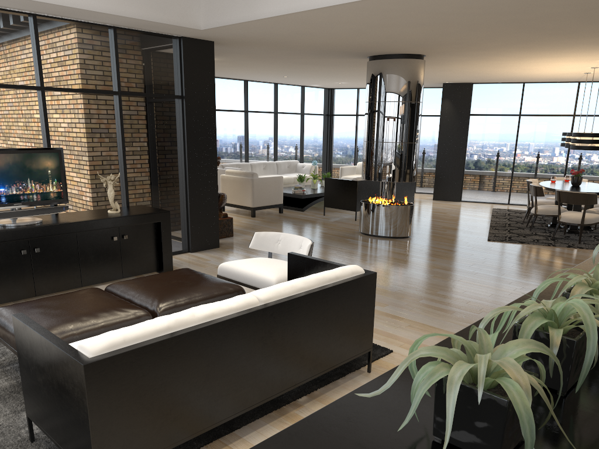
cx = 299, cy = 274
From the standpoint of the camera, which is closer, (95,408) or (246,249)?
(95,408)

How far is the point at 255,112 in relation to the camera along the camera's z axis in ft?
41.1

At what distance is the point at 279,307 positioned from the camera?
2867mm

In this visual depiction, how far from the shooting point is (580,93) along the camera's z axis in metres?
11.2

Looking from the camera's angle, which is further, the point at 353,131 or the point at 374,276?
the point at 353,131

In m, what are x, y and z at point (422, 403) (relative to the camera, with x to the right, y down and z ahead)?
(0.29, 0.30, 1.21)

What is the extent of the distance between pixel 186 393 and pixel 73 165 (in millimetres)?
4248

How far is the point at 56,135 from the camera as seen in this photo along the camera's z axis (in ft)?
18.4

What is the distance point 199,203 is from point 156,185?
0.65 m

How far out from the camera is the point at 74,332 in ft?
10.6

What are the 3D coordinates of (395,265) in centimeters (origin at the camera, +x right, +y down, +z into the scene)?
(123, -11, 661)

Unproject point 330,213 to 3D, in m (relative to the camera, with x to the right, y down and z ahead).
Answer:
(0.63, -1.25, 10.60)

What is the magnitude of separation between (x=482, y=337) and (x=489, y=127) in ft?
40.0

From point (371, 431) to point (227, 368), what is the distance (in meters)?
1.67

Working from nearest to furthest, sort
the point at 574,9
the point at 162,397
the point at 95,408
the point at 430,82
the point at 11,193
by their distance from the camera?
the point at 95,408 < the point at 162,397 < the point at 574,9 < the point at 11,193 < the point at 430,82

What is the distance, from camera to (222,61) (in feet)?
28.8

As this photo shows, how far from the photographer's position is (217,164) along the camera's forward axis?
23.3 feet

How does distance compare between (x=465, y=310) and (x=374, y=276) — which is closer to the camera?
(x=374, y=276)

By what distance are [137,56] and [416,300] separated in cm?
428

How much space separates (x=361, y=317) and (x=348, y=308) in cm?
18

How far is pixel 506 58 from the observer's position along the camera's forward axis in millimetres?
7812

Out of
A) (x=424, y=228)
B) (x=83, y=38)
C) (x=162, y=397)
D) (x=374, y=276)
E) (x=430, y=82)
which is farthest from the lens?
(x=430, y=82)

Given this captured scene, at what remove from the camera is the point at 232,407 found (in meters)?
2.75
